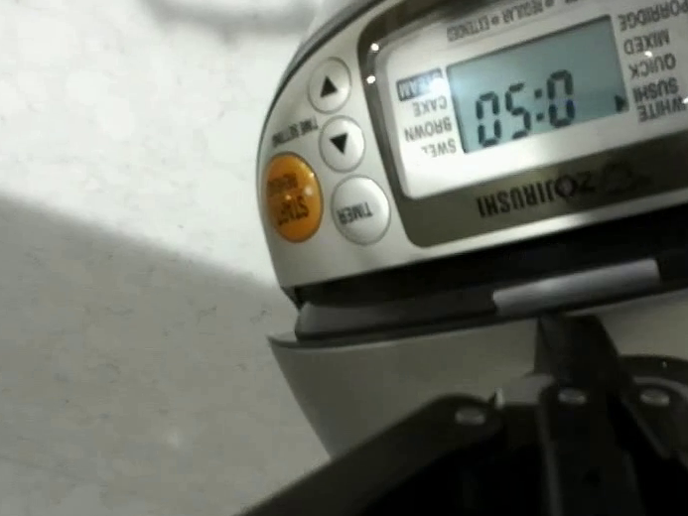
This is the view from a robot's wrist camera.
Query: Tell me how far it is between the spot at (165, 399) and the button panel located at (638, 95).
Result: About 0.497 meters.
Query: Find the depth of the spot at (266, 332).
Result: About 0.516 meters.
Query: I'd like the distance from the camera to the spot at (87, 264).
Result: About 0.504 meters.
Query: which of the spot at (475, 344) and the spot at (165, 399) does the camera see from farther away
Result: The spot at (165, 399).
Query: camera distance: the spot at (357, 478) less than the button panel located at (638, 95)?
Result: Yes.
